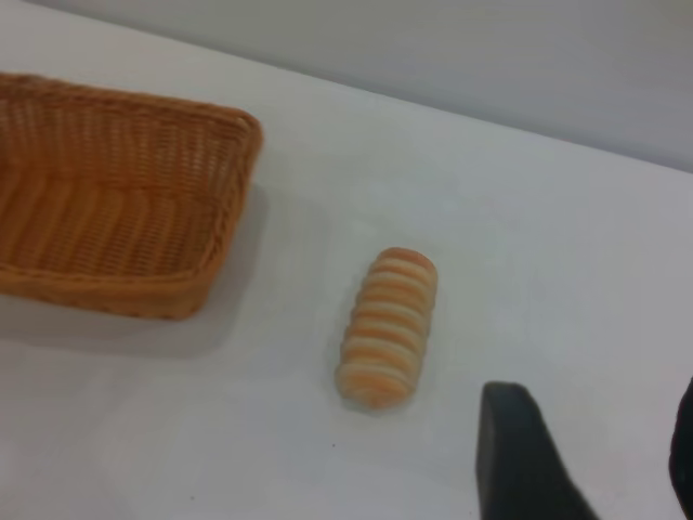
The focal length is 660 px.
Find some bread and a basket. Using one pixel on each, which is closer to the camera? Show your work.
Bread: at (390, 325), depth: about 50.6 cm
Basket: at (109, 195), depth: about 60.7 cm
Compare the depths: 50.6 < 60.7
Closer to the camera: bread
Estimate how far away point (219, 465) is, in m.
0.466
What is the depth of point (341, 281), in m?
0.580
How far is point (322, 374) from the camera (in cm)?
51.9
